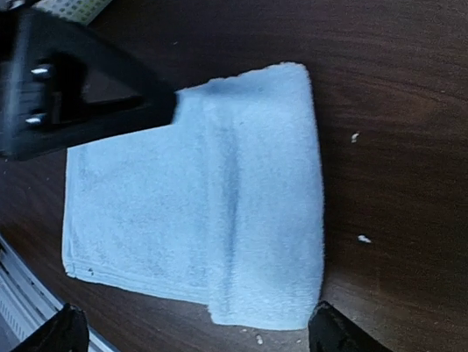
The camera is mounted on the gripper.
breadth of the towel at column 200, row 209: 17.0 centimetres.
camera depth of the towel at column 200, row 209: 22.1 centimetres.
